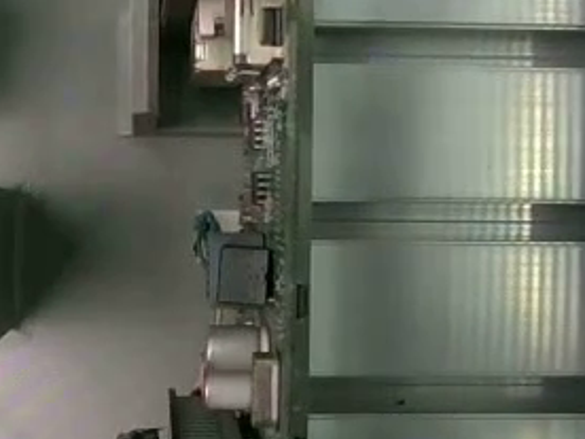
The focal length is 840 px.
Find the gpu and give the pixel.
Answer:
(263, 132)

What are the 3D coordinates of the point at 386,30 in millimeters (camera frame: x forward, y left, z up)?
(192, -21, 42)

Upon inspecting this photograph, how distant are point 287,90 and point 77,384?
0.098 meters

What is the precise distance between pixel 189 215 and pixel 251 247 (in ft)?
0.205

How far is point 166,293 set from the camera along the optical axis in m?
0.181

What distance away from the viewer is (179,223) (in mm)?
181

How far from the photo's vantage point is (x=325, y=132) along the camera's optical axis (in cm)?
19.1

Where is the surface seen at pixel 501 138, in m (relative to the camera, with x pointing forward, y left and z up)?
(0.196, -0.046, 0.018)

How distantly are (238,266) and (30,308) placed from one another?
0.076 metres

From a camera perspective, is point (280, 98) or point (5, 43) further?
point (5, 43)

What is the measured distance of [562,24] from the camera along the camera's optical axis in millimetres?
196

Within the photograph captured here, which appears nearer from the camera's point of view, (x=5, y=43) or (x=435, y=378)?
(x=5, y=43)

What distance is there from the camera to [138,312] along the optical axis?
0.590 feet

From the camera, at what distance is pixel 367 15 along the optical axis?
191mm

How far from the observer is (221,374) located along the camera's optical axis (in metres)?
0.118

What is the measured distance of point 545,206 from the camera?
198mm

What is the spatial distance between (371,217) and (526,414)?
0.187 ft

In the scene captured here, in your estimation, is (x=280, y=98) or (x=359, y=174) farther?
(x=359, y=174)
